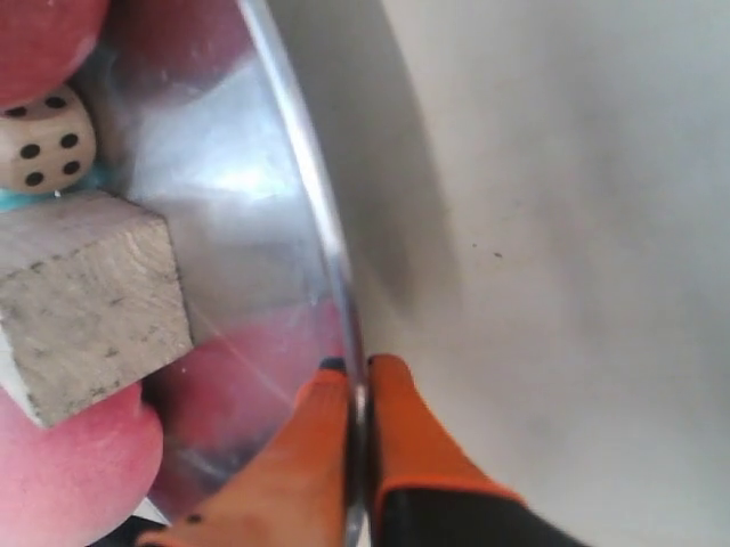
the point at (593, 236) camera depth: 11.1cm
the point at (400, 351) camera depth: 15.4cm
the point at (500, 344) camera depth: 13.4cm
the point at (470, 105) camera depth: 11.7cm
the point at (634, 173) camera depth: 10.3cm
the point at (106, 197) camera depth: 15.8cm
